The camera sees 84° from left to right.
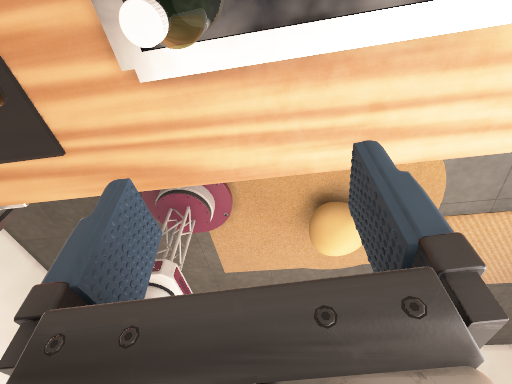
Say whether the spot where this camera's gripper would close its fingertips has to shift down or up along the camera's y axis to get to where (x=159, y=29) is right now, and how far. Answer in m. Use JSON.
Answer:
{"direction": "up", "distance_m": 0.119}

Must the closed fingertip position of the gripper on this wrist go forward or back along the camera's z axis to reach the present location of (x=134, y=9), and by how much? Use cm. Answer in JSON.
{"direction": "forward", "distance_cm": 6.9}

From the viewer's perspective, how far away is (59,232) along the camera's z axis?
2062 mm

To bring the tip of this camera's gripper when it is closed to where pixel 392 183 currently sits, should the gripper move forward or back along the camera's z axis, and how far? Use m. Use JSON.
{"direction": "back", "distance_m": 0.039}

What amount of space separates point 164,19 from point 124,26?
2.9 centimetres

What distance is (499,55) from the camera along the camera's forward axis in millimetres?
406

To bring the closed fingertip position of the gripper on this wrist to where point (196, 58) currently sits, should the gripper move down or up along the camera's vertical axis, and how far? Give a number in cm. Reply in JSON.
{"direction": "up", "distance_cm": 19.0}

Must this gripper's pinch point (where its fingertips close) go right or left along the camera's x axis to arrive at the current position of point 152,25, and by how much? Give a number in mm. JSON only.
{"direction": "left", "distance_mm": 71}

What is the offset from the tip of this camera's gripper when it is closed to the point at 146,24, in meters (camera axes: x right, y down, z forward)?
(-0.075, -0.122, 0.074)

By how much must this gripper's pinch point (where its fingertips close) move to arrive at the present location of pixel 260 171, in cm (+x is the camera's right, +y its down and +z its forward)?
(1.3, -4.0, 42.0)

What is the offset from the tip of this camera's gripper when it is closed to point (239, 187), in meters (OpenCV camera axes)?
(-0.096, -0.028, 1.587)

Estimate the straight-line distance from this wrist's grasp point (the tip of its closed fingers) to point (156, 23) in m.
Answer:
0.158

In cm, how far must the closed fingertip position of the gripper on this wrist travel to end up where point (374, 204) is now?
5.7

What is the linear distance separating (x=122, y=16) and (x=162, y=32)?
29 millimetres

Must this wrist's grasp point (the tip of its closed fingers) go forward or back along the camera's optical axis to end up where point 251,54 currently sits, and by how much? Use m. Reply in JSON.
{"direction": "forward", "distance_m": 0.263}

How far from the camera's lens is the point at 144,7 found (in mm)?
199

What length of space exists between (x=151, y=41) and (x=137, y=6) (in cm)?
2.3

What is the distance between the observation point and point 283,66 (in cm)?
42.7

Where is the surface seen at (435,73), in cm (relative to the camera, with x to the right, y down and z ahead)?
(27.0, -17.8, 42.5)

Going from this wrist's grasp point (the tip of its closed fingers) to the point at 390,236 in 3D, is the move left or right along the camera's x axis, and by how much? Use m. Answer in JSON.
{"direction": "right", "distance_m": 0.046}
